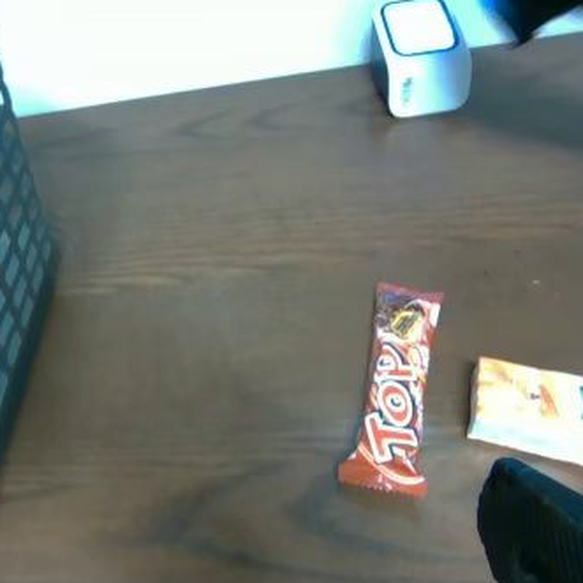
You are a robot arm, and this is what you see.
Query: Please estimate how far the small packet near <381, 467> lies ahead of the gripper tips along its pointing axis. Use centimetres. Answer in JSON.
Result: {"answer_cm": 20.5}
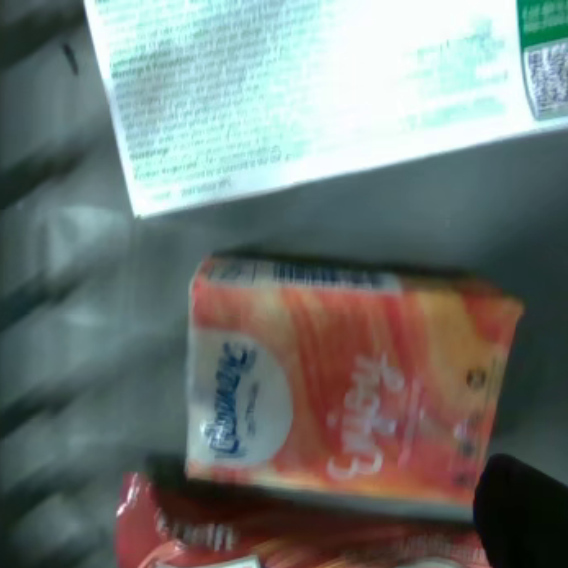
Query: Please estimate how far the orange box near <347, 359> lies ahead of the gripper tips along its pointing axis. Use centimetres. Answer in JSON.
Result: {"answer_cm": 3.3}
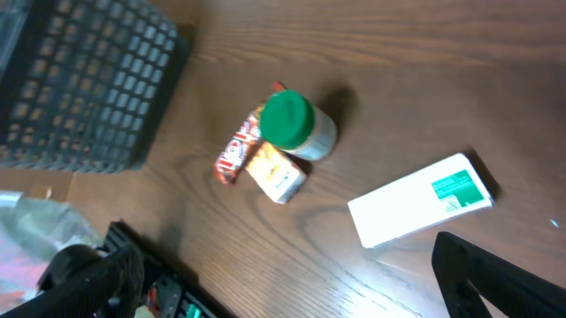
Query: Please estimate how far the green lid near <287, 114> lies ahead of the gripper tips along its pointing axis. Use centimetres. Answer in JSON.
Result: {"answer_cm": 23.8}
